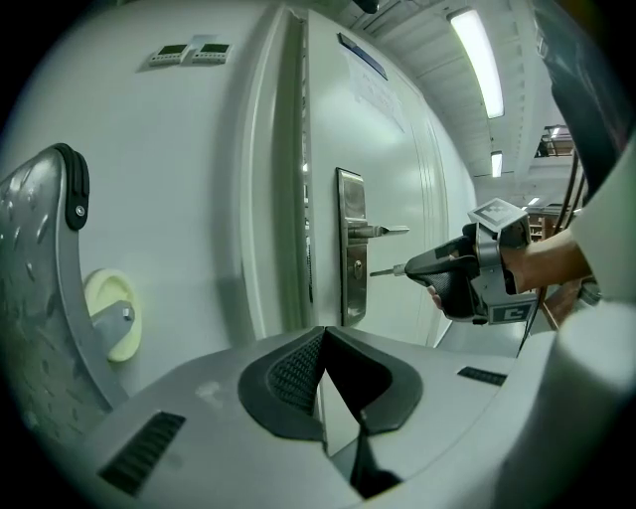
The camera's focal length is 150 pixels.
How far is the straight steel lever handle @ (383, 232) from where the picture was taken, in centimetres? ~25.5 centimetres.
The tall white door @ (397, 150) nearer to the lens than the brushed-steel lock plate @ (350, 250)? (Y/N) N.
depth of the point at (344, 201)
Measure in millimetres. ~270 millimetres.
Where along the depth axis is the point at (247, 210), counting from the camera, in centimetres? ~21.8 centimetres.
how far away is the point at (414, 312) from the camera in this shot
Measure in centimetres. ~55.7 centimetres.
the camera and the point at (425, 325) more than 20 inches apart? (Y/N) Y.
